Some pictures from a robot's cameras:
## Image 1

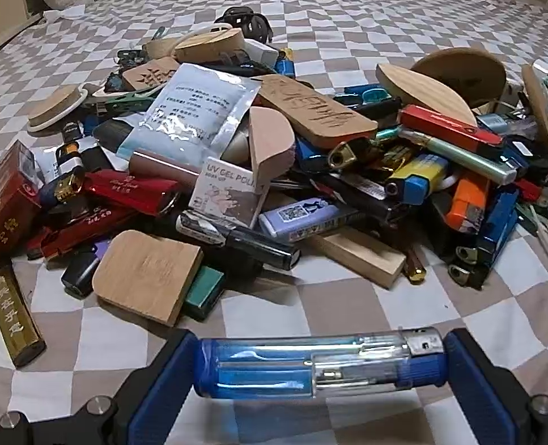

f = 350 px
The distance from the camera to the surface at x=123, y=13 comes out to 613 mm.
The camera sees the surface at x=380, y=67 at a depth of 239 mm.
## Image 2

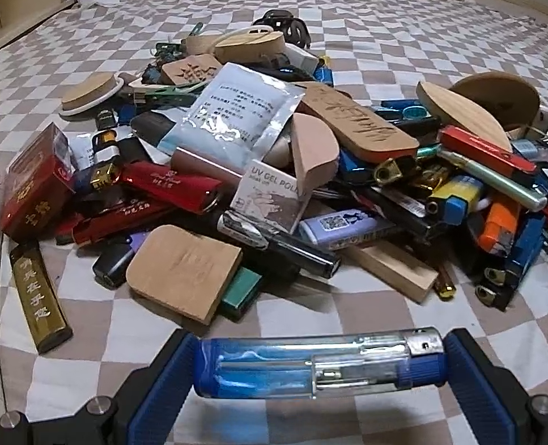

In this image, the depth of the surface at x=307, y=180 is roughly 181 mm.
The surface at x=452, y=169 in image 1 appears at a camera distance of 193 mm.
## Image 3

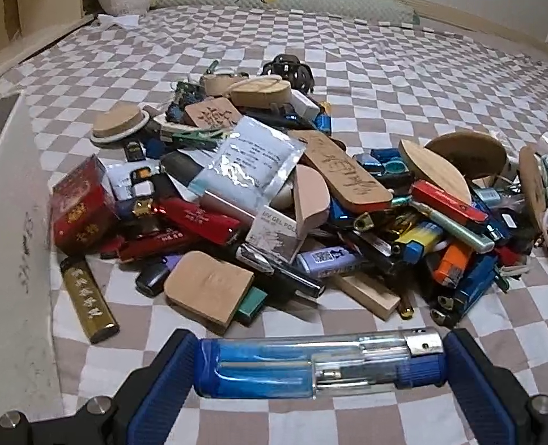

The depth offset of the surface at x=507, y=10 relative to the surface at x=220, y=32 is 227 mm.
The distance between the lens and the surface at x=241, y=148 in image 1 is 233 mm.
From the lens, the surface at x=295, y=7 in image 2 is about 612 mm away.
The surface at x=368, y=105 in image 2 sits 330 mm from the camera.
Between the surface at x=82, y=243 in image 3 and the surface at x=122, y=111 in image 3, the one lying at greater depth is the surface at x=122, y=111 in image 3.
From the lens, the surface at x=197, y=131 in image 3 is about 346 mm away.
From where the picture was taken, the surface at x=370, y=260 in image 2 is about 187 mm away.
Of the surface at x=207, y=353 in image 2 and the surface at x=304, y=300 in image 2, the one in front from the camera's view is the surface at x=207, y=353 in image 2.
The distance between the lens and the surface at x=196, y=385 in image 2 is 105 mm.
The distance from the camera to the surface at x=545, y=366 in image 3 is 191 mm.
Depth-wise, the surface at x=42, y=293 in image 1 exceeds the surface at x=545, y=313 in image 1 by 25 mm.
